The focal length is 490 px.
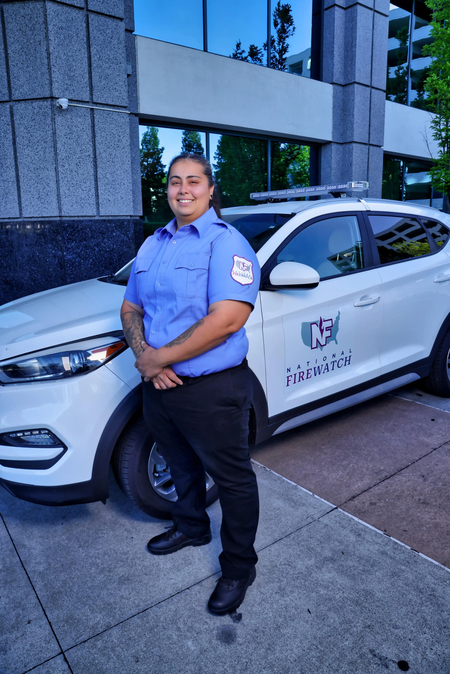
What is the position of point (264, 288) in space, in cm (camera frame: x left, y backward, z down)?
(-22, -278, -28)

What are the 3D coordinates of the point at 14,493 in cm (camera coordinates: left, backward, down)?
(100, -231, 74)

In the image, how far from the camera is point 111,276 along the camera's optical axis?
3400mm

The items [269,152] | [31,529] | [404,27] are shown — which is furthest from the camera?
[404,27]

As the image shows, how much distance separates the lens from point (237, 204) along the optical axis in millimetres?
8891

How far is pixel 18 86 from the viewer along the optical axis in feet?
18.7

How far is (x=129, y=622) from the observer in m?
2.04

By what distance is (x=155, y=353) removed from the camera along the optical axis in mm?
1863

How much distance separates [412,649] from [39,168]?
590 centimetres

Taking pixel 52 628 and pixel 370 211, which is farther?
pixel 370 211

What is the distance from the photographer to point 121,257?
647 centimetres

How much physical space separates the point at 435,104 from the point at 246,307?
11228 mm

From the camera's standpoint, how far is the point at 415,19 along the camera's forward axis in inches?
479

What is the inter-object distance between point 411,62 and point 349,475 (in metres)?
12.4

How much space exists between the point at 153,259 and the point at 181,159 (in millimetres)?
413

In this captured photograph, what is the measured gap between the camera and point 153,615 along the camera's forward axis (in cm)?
207

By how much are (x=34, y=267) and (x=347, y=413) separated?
13.4 feet

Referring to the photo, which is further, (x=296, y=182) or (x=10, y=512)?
(x=296, y=182)

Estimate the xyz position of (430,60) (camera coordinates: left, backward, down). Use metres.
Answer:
(-5.20, -12.38, -7.00)

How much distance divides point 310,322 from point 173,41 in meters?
6.46

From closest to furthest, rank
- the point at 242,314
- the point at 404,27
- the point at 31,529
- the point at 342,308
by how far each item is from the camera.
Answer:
the point at 242,314, the point at 31,529, the point at 342,308, the point at 404,27

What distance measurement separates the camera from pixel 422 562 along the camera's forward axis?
2336 millimetres
